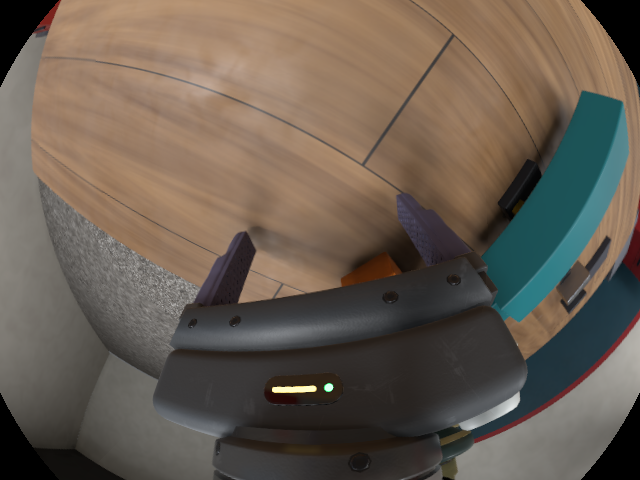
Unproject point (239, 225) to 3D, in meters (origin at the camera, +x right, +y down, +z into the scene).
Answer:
(-0.066, -0.012, 0.166)

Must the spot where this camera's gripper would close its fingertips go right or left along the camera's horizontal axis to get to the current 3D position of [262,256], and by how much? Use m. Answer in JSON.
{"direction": "left", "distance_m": 0.052}

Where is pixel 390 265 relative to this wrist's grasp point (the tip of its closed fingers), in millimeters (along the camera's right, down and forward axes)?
(55, 32, 11)

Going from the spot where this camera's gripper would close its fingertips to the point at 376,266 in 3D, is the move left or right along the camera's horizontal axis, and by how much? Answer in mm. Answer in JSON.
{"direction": "right", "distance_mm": 46}

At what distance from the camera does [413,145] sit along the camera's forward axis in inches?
5.14

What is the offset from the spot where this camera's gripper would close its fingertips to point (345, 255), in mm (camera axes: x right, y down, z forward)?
(21, 25, 31)

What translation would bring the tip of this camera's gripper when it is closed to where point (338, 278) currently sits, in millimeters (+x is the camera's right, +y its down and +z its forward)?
(16, 48, 46)

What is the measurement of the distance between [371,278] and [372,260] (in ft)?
0.065

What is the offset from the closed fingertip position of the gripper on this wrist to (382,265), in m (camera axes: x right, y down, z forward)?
(0.050, 0.032, 0.017)

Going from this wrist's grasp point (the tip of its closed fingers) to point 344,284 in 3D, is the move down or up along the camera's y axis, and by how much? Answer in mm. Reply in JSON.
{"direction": "down", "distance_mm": 51}

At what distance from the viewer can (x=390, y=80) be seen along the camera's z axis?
0.106 meters

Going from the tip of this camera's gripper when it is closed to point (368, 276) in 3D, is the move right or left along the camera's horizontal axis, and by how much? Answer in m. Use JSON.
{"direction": "right", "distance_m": 0.039}

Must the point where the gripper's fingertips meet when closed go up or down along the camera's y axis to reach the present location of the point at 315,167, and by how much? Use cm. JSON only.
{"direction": "up", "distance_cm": 3.8}

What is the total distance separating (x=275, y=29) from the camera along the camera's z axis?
86 millimetres

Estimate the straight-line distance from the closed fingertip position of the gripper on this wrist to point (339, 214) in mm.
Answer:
18

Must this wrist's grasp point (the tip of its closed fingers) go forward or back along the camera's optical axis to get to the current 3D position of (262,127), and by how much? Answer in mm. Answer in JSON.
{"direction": "back", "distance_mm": 28}

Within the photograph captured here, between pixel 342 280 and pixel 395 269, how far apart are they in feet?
0.163

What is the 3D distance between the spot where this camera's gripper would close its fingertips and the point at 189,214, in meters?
0.113

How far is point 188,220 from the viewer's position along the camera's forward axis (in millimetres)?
162
